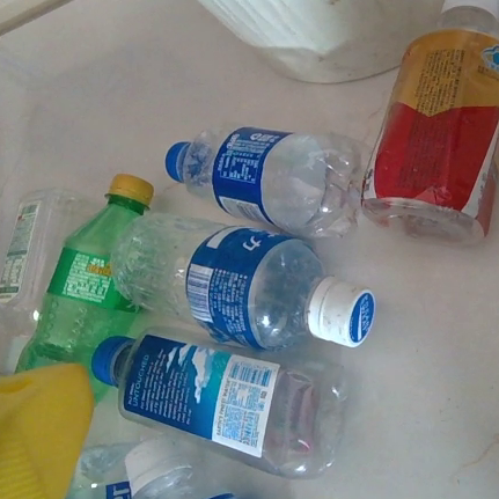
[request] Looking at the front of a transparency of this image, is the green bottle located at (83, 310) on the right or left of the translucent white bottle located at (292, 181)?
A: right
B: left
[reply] B
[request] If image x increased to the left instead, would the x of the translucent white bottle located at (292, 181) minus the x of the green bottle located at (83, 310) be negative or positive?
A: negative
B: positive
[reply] A
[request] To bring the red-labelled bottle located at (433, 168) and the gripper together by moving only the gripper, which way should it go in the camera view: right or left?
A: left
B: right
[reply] B
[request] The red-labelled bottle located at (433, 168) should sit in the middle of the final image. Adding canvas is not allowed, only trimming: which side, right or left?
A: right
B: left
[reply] B
